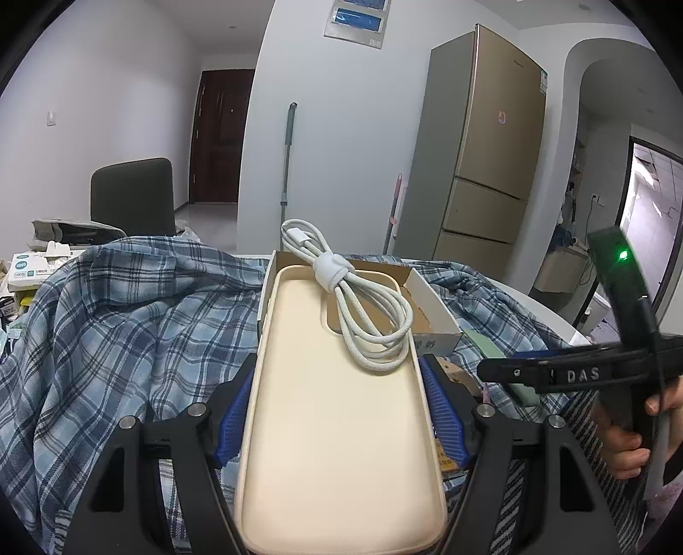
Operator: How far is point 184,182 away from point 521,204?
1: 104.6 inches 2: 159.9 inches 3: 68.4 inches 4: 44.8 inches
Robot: 2
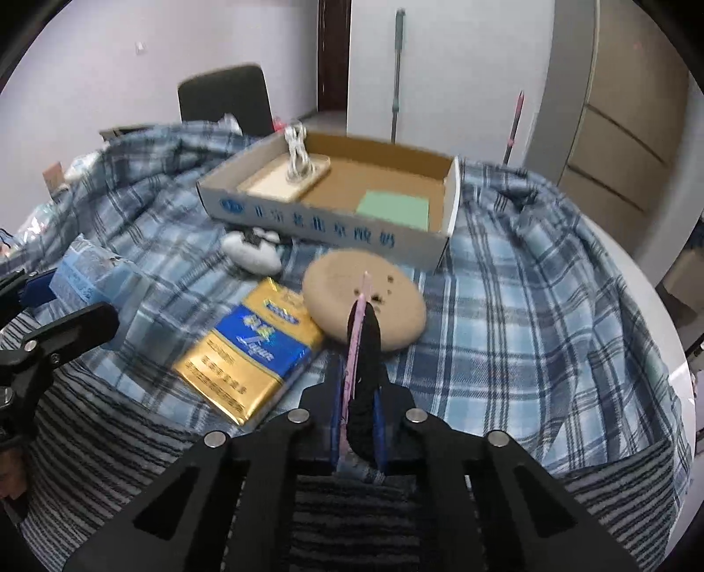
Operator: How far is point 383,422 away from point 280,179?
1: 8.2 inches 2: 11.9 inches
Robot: 2
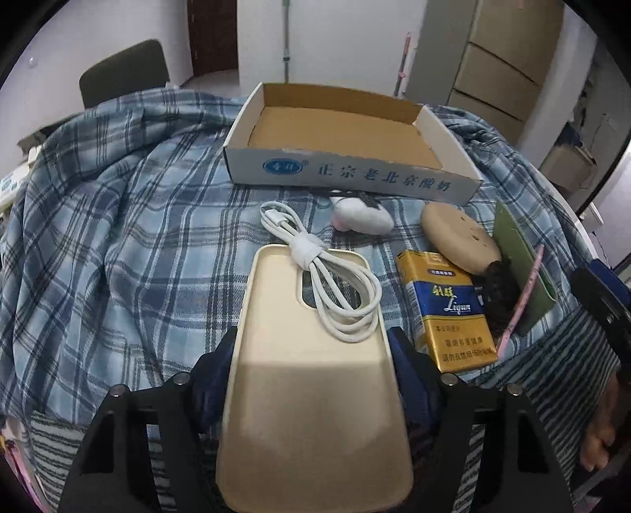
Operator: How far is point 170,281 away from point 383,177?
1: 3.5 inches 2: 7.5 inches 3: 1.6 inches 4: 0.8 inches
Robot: 2
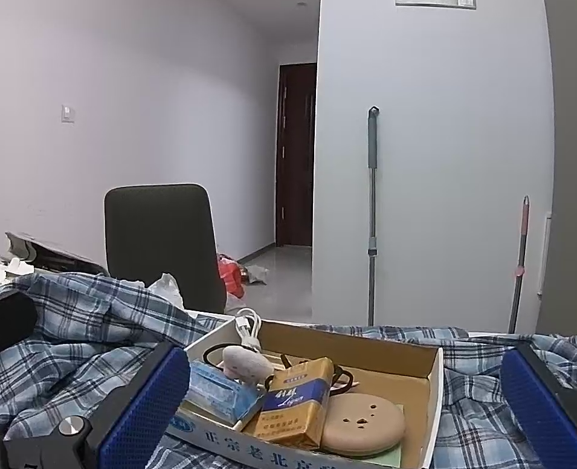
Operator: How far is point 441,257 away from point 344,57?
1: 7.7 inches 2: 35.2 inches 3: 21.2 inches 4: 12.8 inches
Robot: 2
